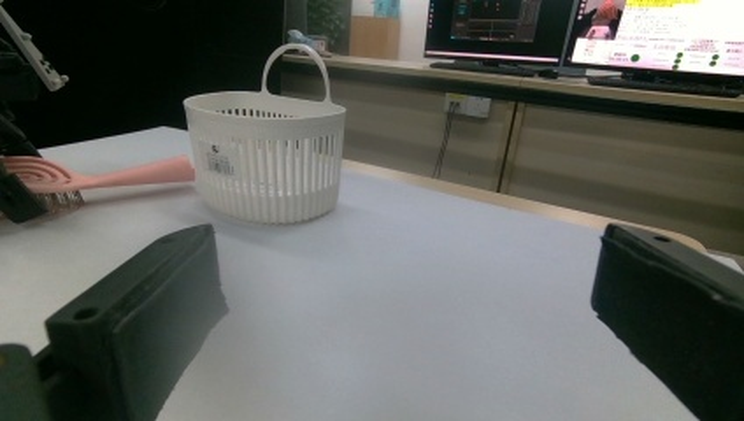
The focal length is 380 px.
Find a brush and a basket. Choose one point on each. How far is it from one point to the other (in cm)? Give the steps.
Brush: at (106, 176), depth ≈ 37.0 cm
Basket: at (265, 158), depth ≈ 32.2 cm
Gap in the image plane ≈ 17.1 cm
Depth gap = 37.0 − 32.2 = 4.8 cm
Straight-line distance = √(gap in the image plane² + depth gap²) = √(17.1² + 4.8²) = 17.8 cm
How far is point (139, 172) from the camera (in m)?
0.387
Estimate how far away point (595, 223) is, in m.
0.443
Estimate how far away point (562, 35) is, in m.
1.522
